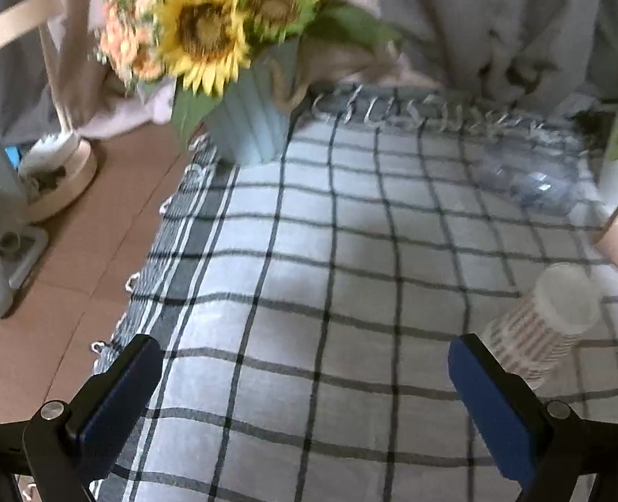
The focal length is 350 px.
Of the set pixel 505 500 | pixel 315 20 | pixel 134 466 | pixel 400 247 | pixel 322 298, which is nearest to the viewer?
pixel 505 500

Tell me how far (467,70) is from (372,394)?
45.9cm

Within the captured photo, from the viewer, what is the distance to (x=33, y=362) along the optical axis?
262 mm

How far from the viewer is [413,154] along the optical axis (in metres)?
0.446

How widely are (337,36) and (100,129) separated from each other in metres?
0.453

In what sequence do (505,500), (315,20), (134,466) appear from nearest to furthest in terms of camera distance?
(505,500) < (134,466) < (315,20)

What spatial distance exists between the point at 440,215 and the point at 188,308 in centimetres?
27.8

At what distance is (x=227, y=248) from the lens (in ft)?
1.131

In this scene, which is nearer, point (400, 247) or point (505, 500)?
point (505, 500)

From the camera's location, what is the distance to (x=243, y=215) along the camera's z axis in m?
0.376

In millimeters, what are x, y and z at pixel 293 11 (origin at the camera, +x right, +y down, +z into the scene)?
(-13, -204, 247)

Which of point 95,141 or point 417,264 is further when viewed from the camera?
point 95,141

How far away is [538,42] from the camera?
347 mm

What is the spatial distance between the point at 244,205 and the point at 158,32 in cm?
21.1

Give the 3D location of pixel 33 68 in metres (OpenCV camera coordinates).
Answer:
(-0.579, -0.377, 0.484)

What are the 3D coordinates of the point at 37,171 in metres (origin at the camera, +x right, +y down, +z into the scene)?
(-0.411, -0.116, 0.401)

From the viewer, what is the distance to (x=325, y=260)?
0.331 m

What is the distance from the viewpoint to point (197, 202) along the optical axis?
0.396 meters

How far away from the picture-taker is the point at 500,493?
0.590 feet

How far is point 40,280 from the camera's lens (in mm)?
332

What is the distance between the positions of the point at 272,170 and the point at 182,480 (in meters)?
0.356

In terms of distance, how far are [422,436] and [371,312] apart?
0.114 m

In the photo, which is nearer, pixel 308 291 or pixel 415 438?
pixel 415 438
